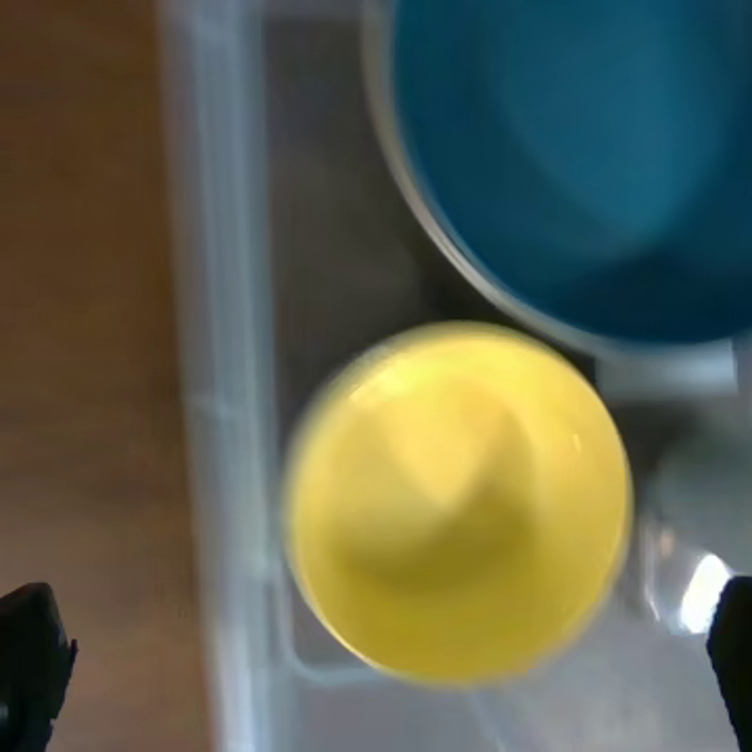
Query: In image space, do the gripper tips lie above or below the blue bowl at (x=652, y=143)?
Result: The gripper tips appear below the blue bowl at (x=652, y=143) in the picture.
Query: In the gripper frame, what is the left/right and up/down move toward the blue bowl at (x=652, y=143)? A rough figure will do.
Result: The sideways and vertical offset from the gripper's axis to the blue bowl at (x=652, y=143) is 4 inches to the right and 1 inch up.
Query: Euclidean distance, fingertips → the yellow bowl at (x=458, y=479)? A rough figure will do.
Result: The Euclidean distance from the gripper fingertips to the yellow bowl at (x=458, y=479) is 8 inches.
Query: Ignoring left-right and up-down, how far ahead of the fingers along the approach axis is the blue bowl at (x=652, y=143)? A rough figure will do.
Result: To be level with the blue bowl at (x=652, y=143), the gripper must still advance 9 inches.
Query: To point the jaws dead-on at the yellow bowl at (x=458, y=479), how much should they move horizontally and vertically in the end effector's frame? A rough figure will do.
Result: Aligning the claw with the yellow bowl at (x=458, y=479) in gripper coordinates takes 1 inch to the right and 4 inches down.
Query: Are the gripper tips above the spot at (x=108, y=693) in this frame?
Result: Yes.
